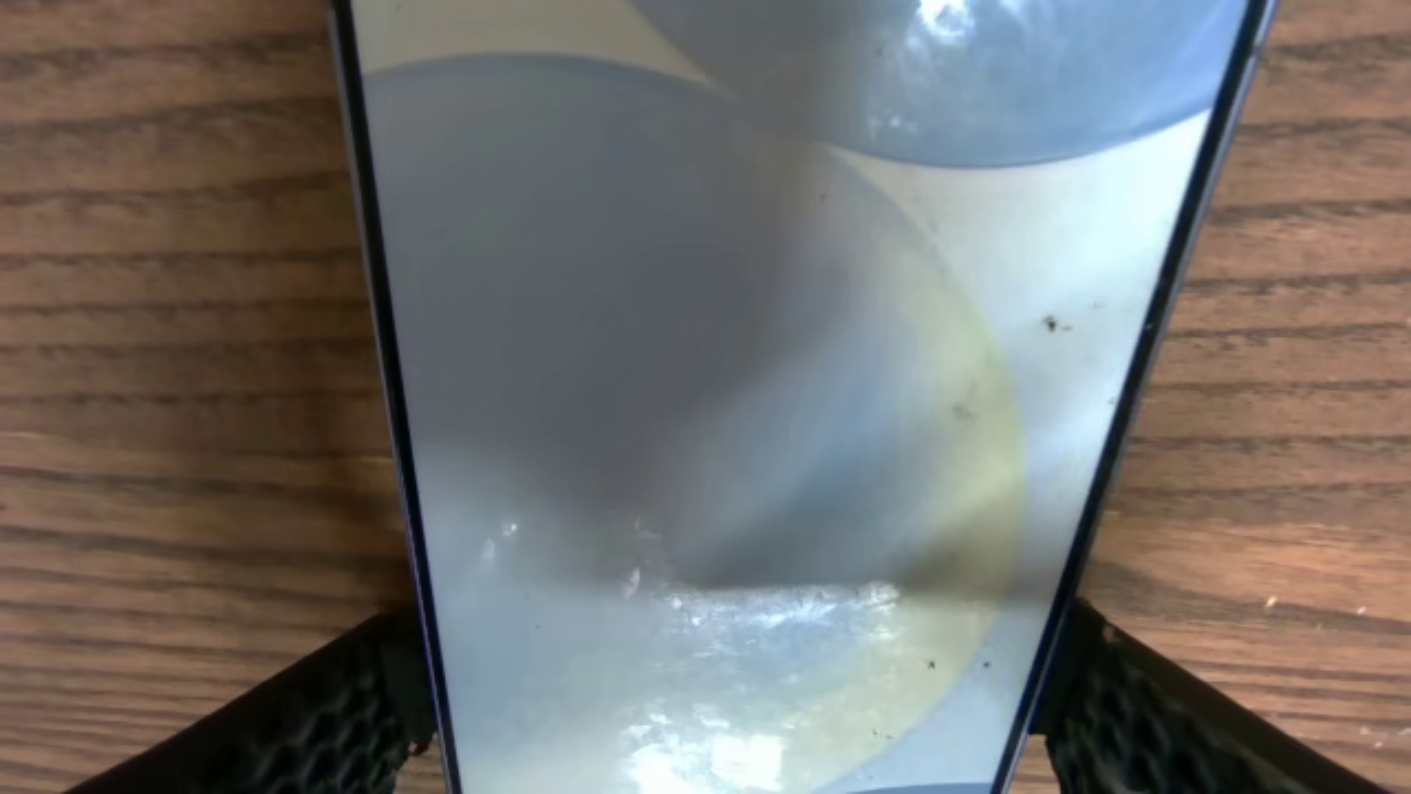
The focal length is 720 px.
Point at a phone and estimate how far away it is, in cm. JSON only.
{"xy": [781, 234], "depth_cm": 6.4}
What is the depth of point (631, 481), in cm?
7.4
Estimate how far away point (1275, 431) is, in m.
0.083
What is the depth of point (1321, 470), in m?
0.085
